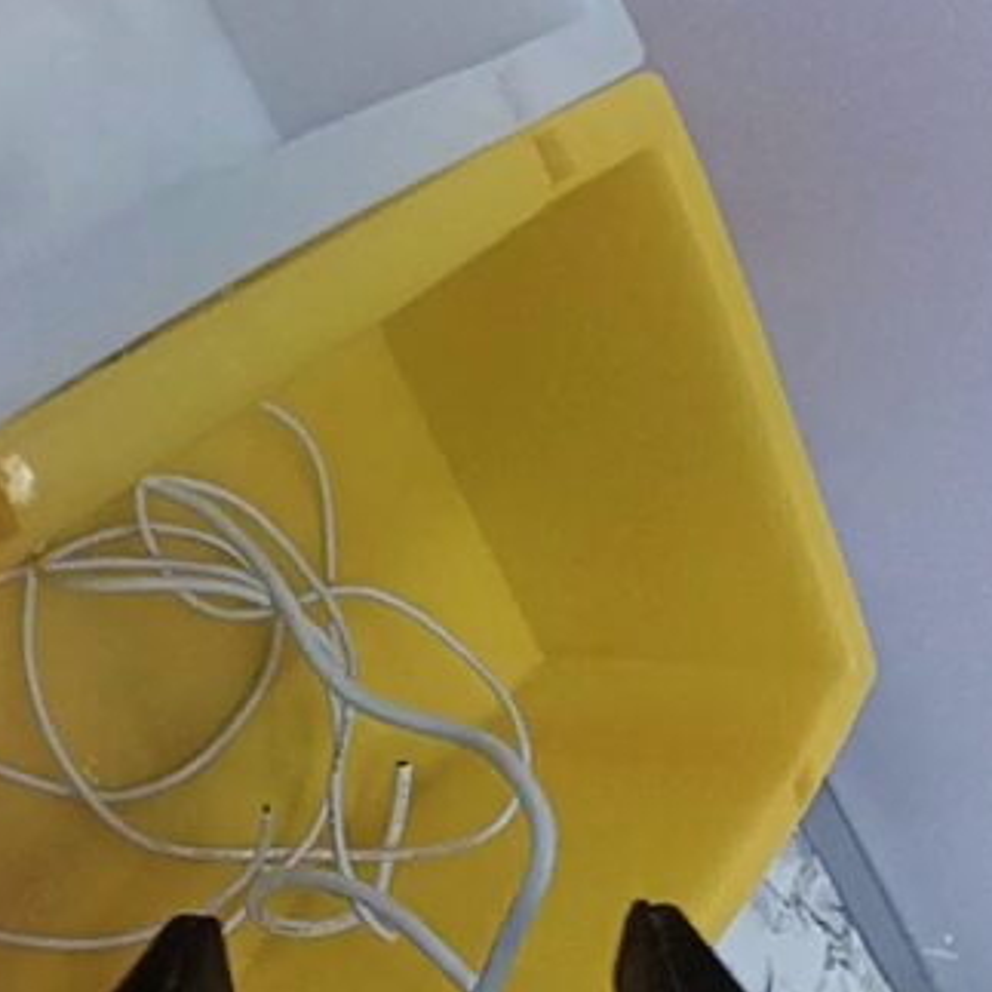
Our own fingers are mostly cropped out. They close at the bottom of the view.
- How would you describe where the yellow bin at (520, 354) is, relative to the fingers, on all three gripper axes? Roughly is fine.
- right by 18 mm, up by 15 mm, forward by 116 mm
